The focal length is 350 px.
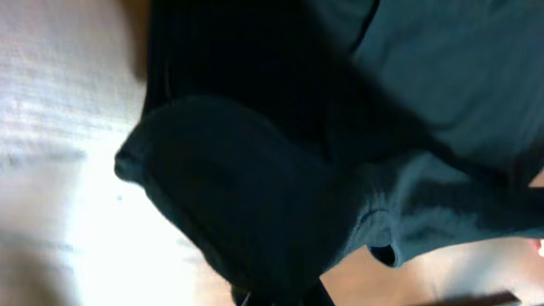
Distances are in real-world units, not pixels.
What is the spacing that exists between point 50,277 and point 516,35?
0.413m

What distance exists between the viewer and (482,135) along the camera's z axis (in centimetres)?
34.8

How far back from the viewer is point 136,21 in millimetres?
179

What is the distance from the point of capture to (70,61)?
0.575ft

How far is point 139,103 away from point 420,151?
0.798 ft

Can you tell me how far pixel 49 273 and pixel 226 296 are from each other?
0.447ft

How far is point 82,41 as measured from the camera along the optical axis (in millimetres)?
173

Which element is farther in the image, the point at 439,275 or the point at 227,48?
the point at 439,275

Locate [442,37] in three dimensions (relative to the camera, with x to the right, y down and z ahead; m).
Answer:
(0.134, -0.090, 0.270)

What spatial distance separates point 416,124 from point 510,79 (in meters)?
0.116

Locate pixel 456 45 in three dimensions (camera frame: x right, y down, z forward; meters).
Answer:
(0.151, -0.088, 0.281)

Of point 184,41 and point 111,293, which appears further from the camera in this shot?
point 111,293

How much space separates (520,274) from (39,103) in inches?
28.28

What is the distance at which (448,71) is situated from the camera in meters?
0.292

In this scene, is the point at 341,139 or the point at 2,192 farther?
the point at 341,139

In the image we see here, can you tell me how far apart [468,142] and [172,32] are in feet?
0.986

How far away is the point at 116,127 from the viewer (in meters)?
0.198

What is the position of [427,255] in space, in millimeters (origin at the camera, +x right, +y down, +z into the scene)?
(190, 125, 414)

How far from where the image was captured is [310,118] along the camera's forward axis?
0.818 feet

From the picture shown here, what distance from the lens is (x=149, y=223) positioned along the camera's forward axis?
0.234m

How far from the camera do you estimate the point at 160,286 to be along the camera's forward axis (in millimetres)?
262

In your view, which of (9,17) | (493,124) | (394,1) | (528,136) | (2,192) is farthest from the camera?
(528,136)

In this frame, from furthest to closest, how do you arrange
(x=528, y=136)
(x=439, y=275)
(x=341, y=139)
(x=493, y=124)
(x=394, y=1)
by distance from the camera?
(x=439, y=275)
(x=528, y=136)
(x=493, y=124)
(x=341, y=139)
(x=394, y=1)
